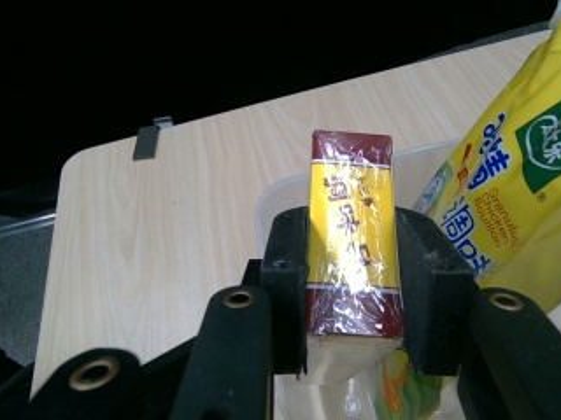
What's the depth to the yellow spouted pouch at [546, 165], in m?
0.123 meters.
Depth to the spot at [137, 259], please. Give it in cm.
32.4 centimeters.
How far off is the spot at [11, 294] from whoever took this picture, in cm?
114.2 centimeters.
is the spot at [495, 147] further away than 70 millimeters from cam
Yes.
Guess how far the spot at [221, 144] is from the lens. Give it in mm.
384 millimeters.
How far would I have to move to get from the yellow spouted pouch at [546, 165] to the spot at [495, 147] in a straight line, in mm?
25 millimeters.
